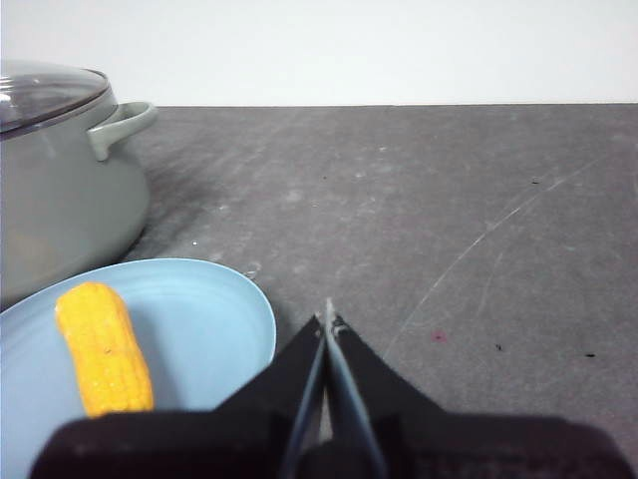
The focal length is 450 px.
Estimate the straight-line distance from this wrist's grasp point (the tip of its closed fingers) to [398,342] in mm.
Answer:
173

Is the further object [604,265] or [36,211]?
[604,265]

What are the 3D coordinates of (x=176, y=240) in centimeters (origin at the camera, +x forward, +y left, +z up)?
(42.4, 14.1, -0.3)

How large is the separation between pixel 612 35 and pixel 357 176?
42.5 cm

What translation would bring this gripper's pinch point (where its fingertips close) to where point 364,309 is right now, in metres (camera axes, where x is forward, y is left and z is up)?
(0.191, -0.027, -0.026)

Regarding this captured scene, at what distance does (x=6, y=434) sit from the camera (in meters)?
0.246

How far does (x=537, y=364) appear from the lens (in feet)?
0.894

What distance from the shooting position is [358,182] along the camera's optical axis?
1.671ft

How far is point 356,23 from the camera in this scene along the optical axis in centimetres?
68.3

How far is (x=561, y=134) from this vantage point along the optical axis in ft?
1.911

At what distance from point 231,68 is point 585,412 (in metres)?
0.709

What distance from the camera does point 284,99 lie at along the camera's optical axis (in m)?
0.772

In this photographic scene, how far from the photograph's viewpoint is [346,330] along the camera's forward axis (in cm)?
11.5

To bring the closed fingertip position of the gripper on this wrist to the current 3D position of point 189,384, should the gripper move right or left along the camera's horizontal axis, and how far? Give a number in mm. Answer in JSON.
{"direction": "left", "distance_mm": 82}

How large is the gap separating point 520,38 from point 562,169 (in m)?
0.260

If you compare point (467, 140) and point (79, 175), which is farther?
point (467, 140)

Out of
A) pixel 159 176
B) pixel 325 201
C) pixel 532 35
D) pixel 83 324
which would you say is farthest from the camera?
pixel 532 35

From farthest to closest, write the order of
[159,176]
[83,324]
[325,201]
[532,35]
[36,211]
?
[532,35]
[159,176]
[325,201]
[36,211]
[83,324]

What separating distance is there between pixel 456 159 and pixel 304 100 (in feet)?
1.074

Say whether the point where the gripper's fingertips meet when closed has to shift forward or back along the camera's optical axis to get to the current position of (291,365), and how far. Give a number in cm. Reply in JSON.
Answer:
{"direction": "back", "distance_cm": 3.8}

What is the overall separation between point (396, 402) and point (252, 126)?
0.670 meters

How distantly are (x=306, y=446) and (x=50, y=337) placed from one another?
0.936 feet

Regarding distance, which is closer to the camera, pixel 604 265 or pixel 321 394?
pixel 321 394

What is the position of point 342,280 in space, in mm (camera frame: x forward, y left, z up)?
(355, -12, -34)

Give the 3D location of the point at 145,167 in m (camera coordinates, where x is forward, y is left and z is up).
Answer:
(0.586, 0.236, 0.092)

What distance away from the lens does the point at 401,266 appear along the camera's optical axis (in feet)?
1.202

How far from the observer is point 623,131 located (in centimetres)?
57.8
